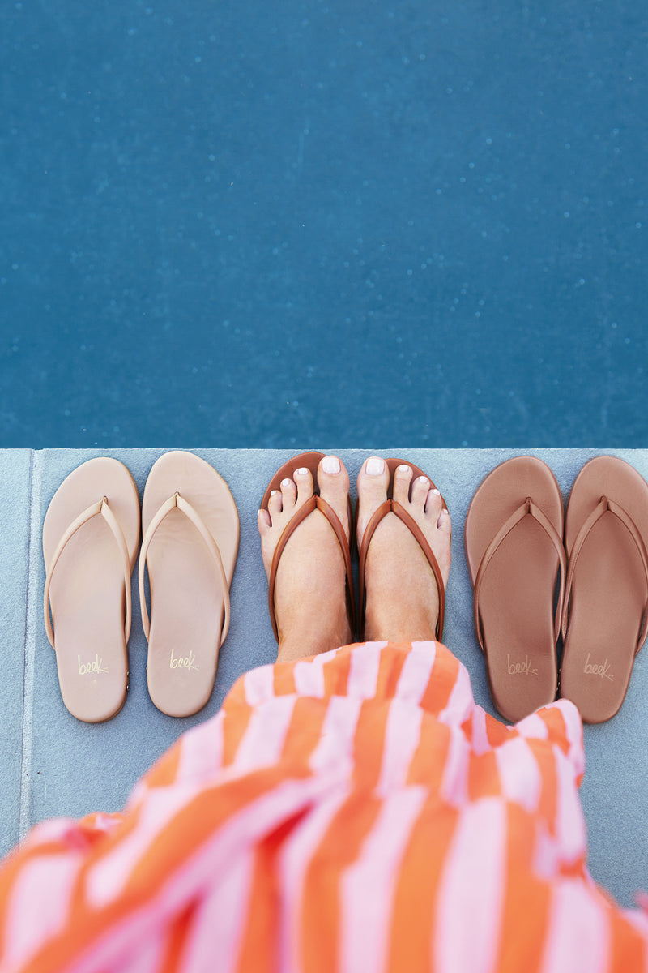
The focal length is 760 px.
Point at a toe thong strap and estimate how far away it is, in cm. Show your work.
Pixel: (283, 542)
Opposite edges: (278, 639), (325, 501)
Apparent span = √((325 − 278)² + (639 − 501)²) = 146 px
Real span ≈ 14.2 cm
Depth = focal length × real span ÷ apparent span = 760 × 14.2 ÷ 146 = 73.9 cm
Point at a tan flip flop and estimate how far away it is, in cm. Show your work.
Pixel: (186, 577)
Opposite edges: (181, 715), (190, 452)
Apparent span = √((190 − 181)² + (715 − 452)²) = 263 px
Real span ≈ 25.5 cm
Depth = focal length × real span ÷ apparent span = 760 × 25.5 ÷ 263 = 73.7 cm
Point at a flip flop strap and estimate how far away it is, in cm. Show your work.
Pixel: (64, 541)
Opposite edges: (54, 648), (107, 498)
Apparent span = √((107 − 54)² + (648 − 498)²) = 159 px
Real span ≈ 15.3 cm
Depth = focal length × real span ÷ apparent span = 760 × 15.3 ÷ 159 = 73.1 cm
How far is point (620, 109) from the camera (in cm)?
78.6
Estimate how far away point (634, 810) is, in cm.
70.8
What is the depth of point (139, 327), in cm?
77.9
